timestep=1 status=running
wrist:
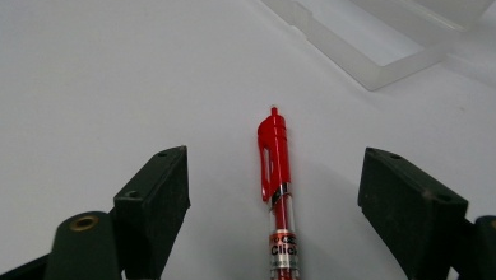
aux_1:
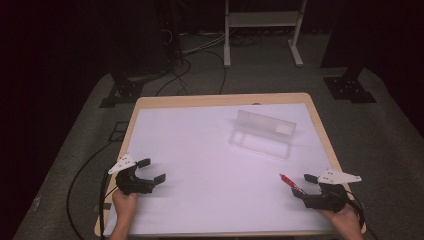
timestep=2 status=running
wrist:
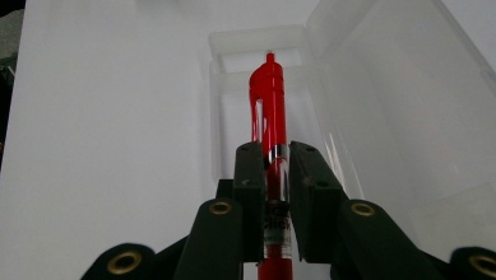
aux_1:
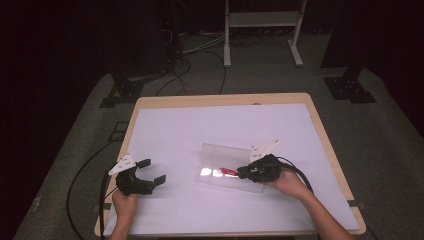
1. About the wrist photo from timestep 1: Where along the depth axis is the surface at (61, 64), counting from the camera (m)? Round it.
0.21 meters
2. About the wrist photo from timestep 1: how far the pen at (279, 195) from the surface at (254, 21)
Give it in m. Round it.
0.17 meters
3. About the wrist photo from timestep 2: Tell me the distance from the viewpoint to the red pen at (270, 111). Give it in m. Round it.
0.10 meters
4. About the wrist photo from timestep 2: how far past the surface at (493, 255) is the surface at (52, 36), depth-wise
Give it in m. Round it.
0.19 meters
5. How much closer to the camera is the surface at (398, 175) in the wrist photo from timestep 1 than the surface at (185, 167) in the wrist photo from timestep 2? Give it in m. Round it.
0.10 meters
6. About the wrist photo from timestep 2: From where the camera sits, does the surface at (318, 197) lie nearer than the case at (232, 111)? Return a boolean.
true
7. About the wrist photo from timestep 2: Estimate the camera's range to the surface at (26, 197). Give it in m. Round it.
0.17 meters
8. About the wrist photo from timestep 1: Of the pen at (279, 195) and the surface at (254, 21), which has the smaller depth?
the pen at (279, 195)
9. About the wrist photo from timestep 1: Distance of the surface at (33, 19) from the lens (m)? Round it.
0.25 meters
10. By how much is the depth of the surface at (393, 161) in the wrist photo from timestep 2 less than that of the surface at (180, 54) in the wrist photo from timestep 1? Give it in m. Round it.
0.04 meters
